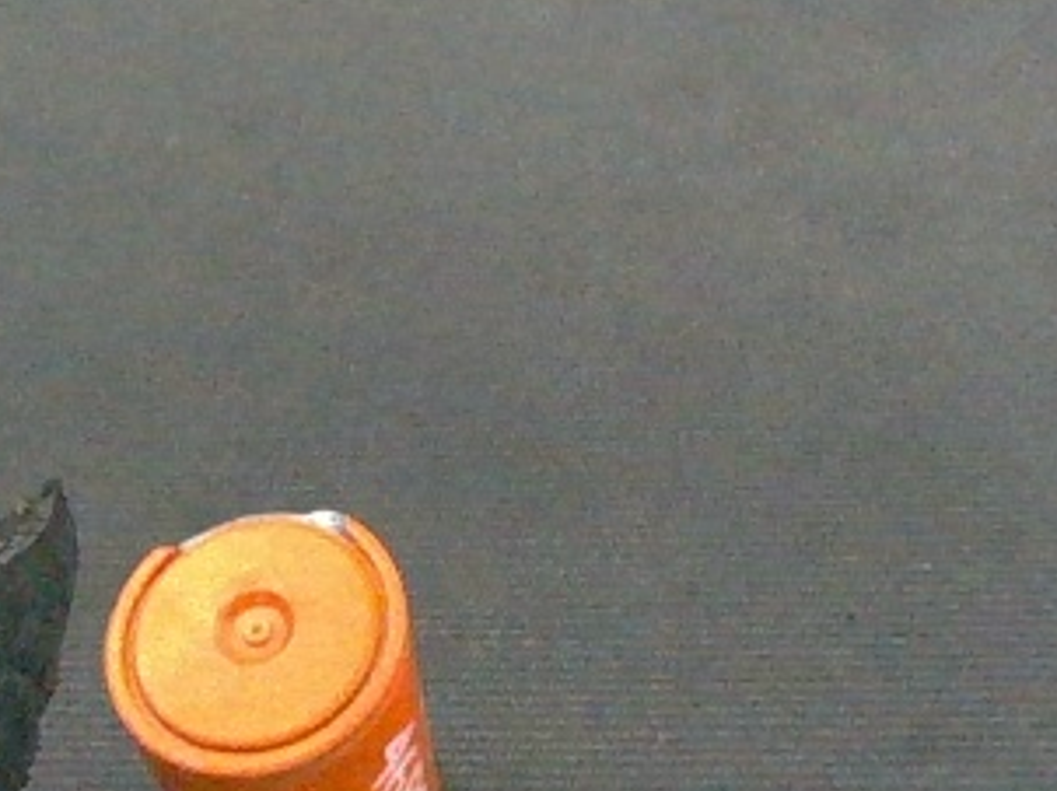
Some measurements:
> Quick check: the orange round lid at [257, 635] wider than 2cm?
yes
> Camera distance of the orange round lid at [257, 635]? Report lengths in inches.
8.1
